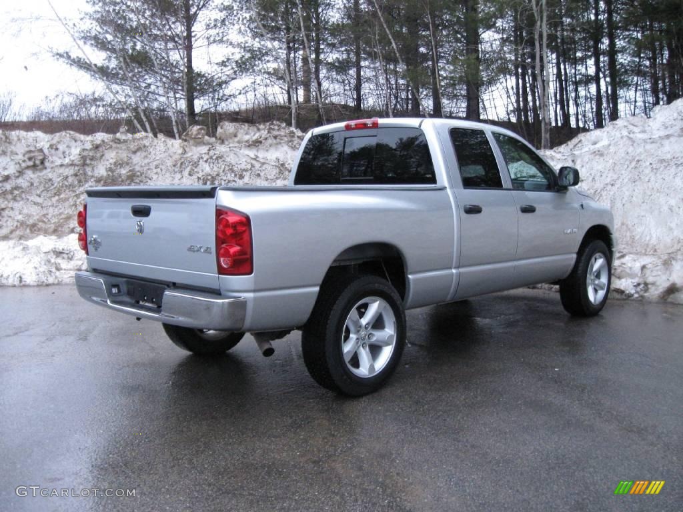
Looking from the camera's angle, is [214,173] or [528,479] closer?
[528,479]

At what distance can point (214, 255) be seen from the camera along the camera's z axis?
11.7 ft

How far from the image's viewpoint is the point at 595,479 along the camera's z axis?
3115 mm

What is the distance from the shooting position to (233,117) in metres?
19.6

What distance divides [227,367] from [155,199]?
5.71 ft

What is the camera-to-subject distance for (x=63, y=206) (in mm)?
12383

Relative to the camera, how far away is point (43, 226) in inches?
473

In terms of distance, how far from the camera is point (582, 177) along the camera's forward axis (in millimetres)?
11023

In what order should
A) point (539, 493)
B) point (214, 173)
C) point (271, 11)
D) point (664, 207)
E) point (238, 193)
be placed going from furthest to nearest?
point (271, 11) → point (214, 173) → point (664, 207) → point (238, 193) → point (539, 493)

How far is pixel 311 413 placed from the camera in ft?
13.3

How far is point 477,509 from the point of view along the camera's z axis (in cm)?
286

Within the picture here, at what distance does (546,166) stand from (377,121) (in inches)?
78.0

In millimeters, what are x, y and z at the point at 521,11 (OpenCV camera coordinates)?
(4705, -6416, 15836)

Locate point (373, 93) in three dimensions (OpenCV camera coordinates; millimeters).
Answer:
(1043, -5235, 19500)

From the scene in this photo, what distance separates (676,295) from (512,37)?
1239cm

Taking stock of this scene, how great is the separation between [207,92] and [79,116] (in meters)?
3.75

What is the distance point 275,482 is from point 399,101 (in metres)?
17.7

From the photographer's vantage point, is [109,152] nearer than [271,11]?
Yes

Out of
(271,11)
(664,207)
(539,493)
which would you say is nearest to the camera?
(539,493)

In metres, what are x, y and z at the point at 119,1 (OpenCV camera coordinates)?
(-6.27, -7.19, 17.09)

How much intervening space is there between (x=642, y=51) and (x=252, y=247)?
1857 cm

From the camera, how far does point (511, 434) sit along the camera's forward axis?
365 cm

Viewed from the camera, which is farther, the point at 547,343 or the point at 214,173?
the point at 214,173
